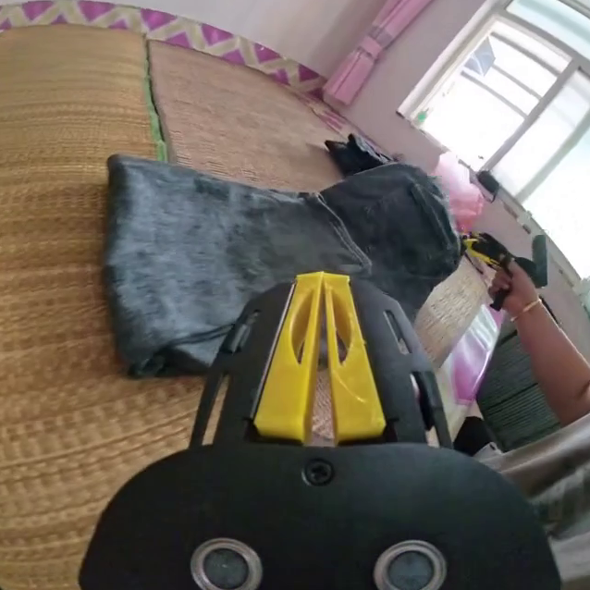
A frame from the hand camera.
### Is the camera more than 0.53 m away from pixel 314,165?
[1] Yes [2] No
1

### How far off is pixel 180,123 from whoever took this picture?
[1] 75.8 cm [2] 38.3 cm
1

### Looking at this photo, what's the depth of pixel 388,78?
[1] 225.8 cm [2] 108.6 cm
1

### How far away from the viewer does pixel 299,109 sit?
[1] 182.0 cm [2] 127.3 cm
1

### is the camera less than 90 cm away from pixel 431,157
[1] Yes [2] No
2

